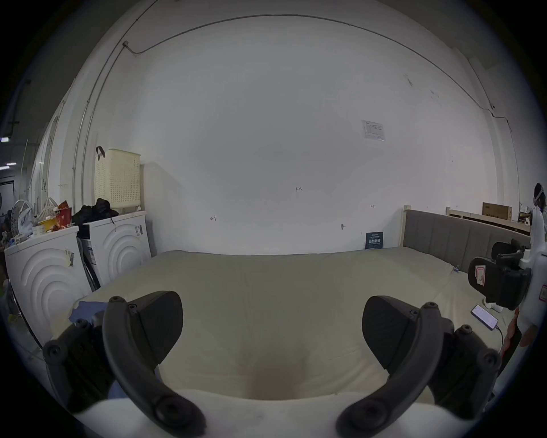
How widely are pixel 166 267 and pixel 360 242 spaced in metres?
1.403

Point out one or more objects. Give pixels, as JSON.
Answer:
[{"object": "phone", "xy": [484, 316]}]

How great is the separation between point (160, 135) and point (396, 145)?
2.064 metres

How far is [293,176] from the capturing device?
43.73 inches

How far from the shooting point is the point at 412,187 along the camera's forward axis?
43.04 inches

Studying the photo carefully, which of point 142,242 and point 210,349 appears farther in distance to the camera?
point 142,242

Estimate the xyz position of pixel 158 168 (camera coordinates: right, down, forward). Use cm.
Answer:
(-98.6, -44.1, 111.1)

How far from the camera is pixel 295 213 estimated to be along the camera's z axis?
3.754ft

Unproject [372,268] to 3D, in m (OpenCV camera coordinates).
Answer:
(0.561, 0.279, 0.782)

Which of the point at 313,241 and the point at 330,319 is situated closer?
the point at 330,319

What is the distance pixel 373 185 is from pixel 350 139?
402mm

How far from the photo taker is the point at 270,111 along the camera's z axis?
3.416 feet

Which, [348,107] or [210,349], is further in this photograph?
[348,107]

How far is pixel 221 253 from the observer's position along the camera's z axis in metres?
1.196

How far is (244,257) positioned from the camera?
1082 mm

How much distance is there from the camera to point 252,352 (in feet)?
1.106

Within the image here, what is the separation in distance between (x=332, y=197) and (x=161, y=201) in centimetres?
138.1

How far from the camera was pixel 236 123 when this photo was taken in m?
1.059
